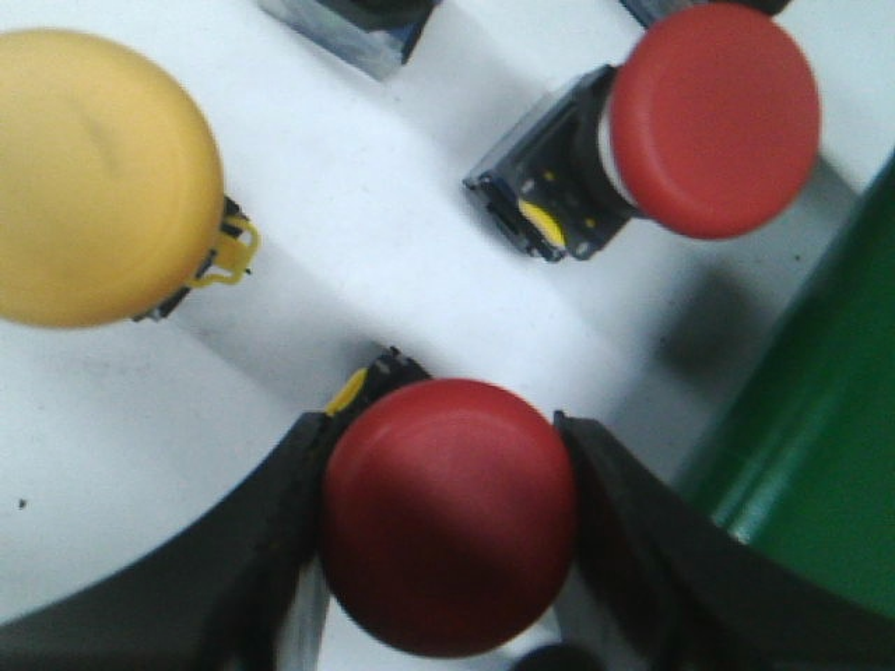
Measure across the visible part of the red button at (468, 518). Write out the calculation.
Actual size ≈ 3.8 cm
Edges: (320, 518), (576, 518)
Size in pixels = 576 − 320 = 256 px
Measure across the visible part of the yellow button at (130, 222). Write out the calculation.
Actual size ≈ 3.5 cm
Edges: (130, 49), (130, 319)
Size in pixels = 319 − 49 = 270 px
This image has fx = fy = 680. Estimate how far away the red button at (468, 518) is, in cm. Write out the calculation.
Distance = focal length × actual size / size in pixels = 680 × 3.8 / 256 = 10.1 cm
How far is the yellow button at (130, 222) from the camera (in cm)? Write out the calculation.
Distance = focal length × actual size / size in pixels = 680 × 3.5 / 270 = 8.8 cm
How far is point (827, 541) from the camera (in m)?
0.13
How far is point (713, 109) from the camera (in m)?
0.11
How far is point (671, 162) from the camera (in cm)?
10.9
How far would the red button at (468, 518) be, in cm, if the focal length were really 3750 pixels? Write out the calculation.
Distance = focal length × actual size / size in pixels = 3750 × 3.8 / 256 = 55.7 cm
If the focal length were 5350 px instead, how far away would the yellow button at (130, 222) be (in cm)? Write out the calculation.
Distance = focal length × actual size / size in pixels = 5350 × 3.5 / 270 = 69.4 cm
